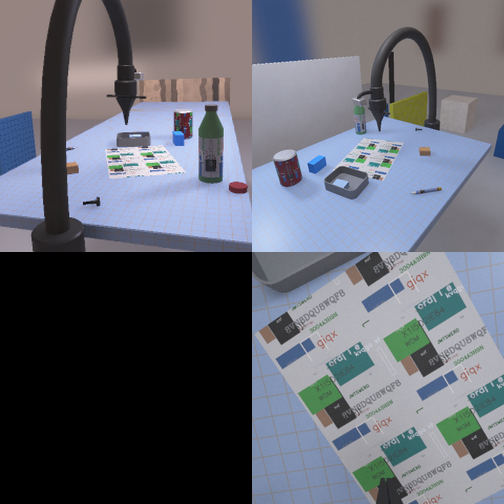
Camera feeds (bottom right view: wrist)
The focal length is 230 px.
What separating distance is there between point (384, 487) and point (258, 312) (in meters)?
0.213

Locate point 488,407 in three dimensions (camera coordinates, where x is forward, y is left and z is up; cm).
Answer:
(25.2, -12.0, -3.2)

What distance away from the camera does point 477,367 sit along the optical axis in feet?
0.805

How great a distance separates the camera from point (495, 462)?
26.2 cm

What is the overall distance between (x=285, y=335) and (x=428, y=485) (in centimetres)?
23.4

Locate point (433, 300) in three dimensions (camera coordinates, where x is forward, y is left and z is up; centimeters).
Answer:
(23.4, -5.7, 8.0)

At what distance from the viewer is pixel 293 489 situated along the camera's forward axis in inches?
10.43

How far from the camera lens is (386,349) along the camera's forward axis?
24.1 cm

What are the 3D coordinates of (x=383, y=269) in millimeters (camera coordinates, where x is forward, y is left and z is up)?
(229, -5, 110)

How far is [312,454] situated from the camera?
0.849 ft

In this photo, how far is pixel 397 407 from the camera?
25.1 cm

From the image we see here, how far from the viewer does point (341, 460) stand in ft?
0.852

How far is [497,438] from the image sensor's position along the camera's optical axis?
0.257m

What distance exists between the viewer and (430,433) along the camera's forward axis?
0.839 ft

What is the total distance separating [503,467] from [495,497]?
0.039m

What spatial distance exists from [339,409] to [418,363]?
10.0cm
